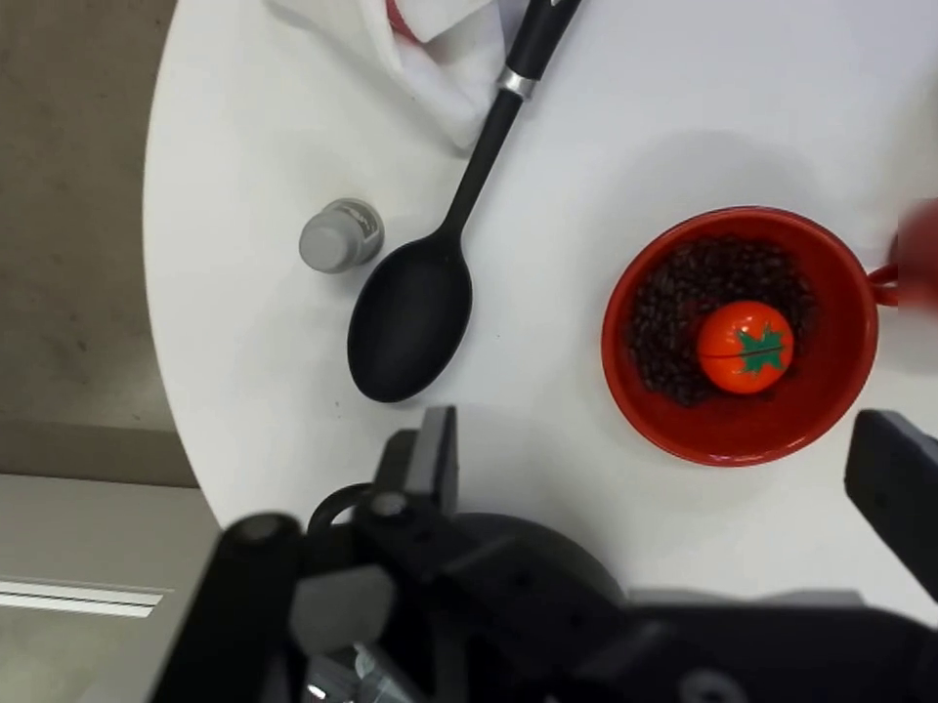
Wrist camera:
How wide do my fingers need to spread to hold the small bottle @ column 343, row 232, in m? Digits only.

0.040

Depth reading at the black spoon, in m? Digits only.

0.474

What's the depth to the small bottle @ column 343, row 232, in m? Digits only.

0.430

